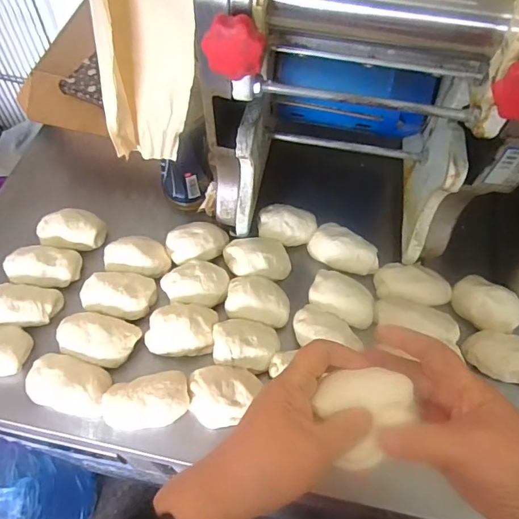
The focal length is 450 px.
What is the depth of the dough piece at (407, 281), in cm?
55.6
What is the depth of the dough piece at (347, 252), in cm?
57.1
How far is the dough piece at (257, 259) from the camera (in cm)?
56.1
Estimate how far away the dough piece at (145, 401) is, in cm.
47.0
